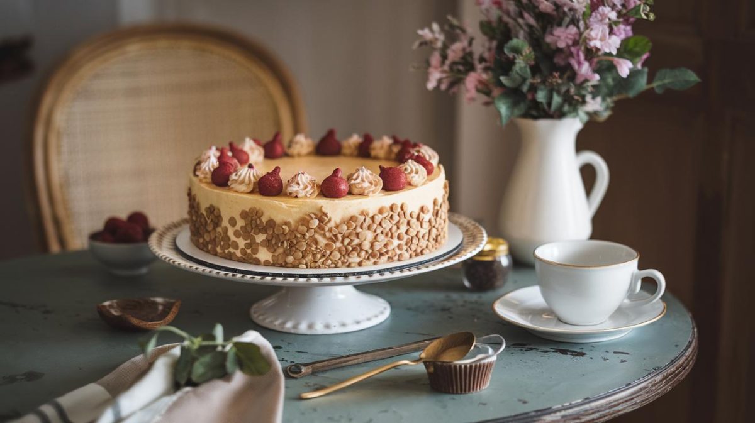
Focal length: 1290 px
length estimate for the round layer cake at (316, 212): 8.9in.
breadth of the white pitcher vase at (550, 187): 3.7in.
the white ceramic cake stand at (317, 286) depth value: 44.7in.
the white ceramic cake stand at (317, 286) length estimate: 11.4in.
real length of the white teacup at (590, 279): 4.3in.
